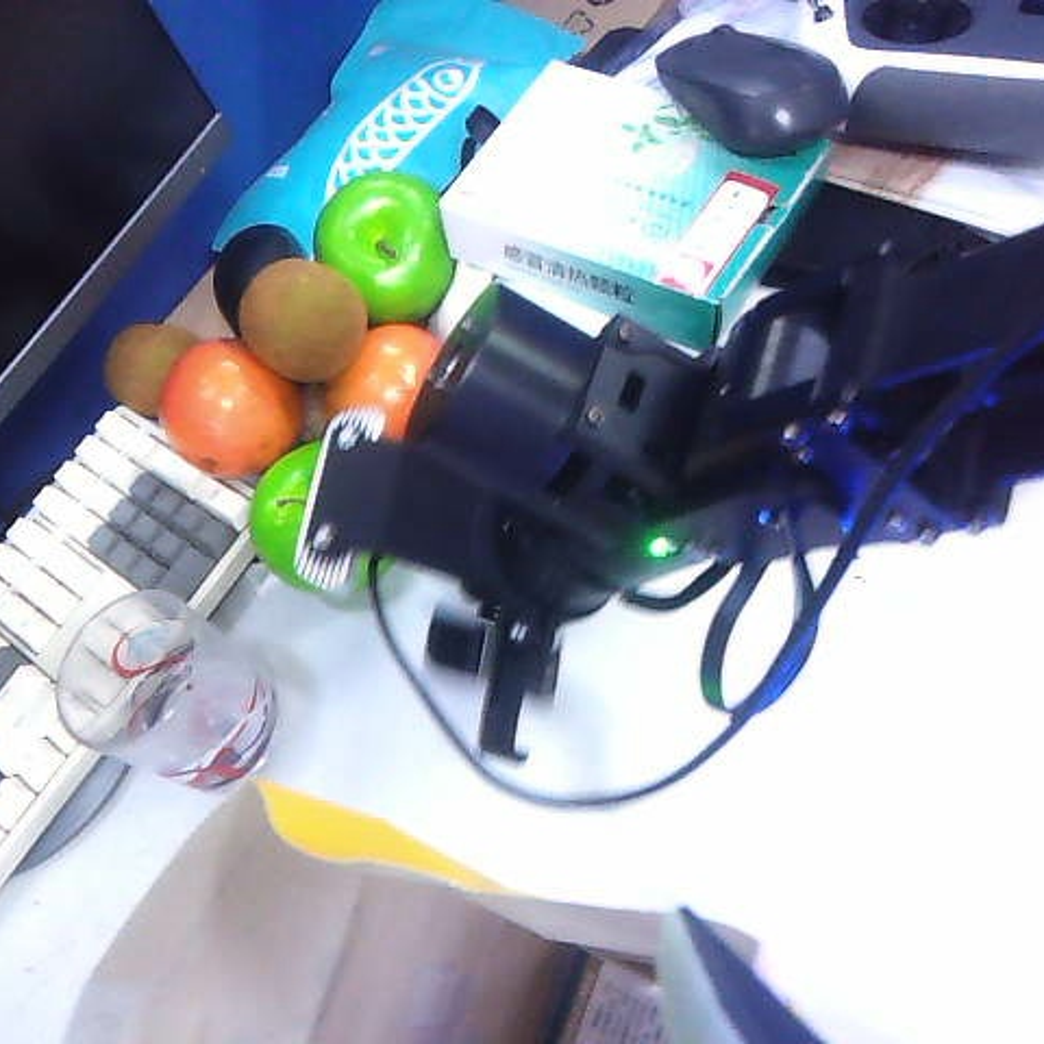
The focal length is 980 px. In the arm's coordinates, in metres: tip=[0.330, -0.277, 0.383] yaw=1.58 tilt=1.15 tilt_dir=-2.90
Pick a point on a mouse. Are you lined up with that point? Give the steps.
Mouse: pixel (768, 96)
Spot straight below the gripper: below the picture
Gap right in the picture ≈ 0.085 m
Gap up in the picture ≈ 0.378 m
Picture right, in the arm's axes = (cos(yaw), sin(yaw)) = (cos(1.58), sin(1.58)) = (-0.009, 1.000)
Picture up, in the arm's axes = (-sin(yaw), cos(yaw)) = (-1.000, -0.009)
Move = gap right × picture right + gap up × picture up = 0.085 × (-0.009, 1.000) + 0.378 × (-1.000, -0.009) = (-0.379, 0.082) m
New position = tip + move = (0.330, -0.277) + (-0.379, 0.082) = (-0.049, -0.195) m
Distance to move = √((-0.379)² + 0.082²) = 0.388 m
Lined up (within 0.02 m)? 0.388 ≥ 0.02, so no
